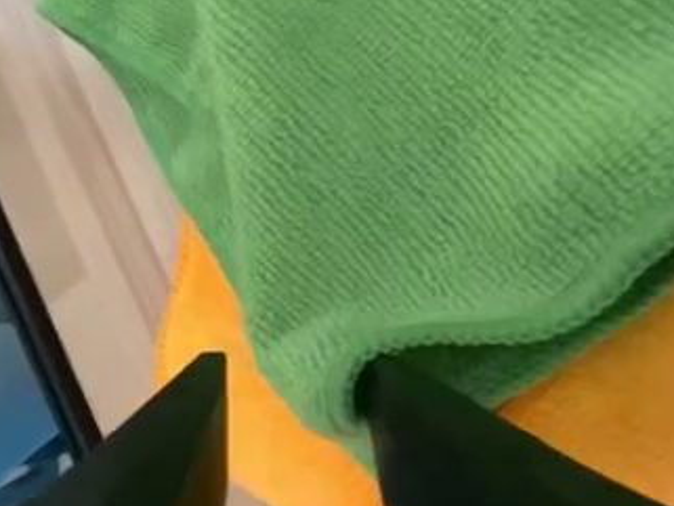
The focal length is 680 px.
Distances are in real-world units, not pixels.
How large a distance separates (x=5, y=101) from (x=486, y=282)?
0.228m

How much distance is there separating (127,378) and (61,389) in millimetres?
53

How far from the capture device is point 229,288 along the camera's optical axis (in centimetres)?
18.4

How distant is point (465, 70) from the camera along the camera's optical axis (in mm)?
125

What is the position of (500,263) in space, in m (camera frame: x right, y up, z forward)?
(0.028, -0.002, 0.121)

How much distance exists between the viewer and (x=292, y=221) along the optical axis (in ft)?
0.451

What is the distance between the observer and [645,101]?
10.9 centimetres

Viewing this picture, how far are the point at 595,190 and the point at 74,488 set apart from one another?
8.8 cm

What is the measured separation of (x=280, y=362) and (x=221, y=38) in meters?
0.068

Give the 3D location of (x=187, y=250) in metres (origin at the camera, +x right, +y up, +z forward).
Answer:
(-0.044, 0.001, 0.197)

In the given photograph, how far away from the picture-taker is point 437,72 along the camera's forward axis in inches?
5.04

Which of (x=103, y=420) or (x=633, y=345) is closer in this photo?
(x=633, y=345)

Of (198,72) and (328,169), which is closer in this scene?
(328,169)

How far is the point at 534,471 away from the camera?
6.9 centimetres

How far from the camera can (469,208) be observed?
12.5 cm

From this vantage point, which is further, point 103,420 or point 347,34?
point 103,420

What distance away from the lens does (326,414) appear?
12.6 cm
